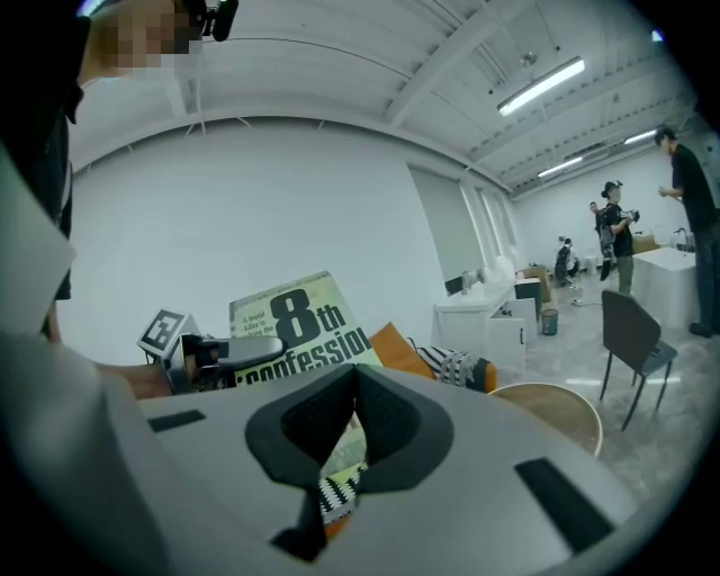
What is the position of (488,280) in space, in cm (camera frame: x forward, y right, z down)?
(248.1, 217.2, -4.9)

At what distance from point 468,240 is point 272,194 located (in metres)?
2.607

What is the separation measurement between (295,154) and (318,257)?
2.931 feet

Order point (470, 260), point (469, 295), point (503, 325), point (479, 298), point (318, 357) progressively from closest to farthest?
point (318, 357) < point (503, 325) < point (479, 298) < point (469, 295) < point (470, 260)

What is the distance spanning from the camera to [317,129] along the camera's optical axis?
1.256 metres

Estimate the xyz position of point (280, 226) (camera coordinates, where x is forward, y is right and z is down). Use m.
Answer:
(1.040, -0.522, -0.376)

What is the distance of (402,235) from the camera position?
4.855 ft

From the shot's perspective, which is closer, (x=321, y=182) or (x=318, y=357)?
(x=318, y=357)

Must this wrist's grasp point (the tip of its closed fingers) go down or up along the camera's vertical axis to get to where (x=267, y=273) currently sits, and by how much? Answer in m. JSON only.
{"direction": "up", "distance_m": 0.112}

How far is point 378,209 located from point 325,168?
1.859 ft

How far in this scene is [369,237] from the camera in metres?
1.324

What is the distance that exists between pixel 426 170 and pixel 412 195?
36.78 inches

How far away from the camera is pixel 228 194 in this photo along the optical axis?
2.969 ft

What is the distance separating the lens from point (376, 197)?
1.416 m

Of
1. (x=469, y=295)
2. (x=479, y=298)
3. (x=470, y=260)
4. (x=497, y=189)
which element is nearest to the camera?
(x=479, y=298)

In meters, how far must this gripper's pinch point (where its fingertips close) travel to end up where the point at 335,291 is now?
0.161

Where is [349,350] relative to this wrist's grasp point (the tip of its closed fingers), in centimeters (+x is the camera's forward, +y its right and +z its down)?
(9.8, -0.6, 3.0)

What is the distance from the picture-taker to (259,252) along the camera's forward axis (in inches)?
38.03

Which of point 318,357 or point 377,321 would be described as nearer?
point 318,357

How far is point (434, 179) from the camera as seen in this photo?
217.3cm

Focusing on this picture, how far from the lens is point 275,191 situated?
1045mm

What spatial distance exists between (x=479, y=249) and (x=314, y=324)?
3.112 meters

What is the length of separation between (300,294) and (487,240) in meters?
3.161

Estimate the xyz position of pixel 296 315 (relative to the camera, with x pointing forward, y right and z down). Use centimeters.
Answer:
(22.9, -8.9, 4.5)

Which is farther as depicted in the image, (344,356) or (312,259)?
(312,259)

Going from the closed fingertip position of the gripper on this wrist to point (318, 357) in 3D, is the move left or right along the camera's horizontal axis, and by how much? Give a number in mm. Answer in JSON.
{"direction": "left", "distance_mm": 43}

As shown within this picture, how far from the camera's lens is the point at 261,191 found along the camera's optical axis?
1.004m
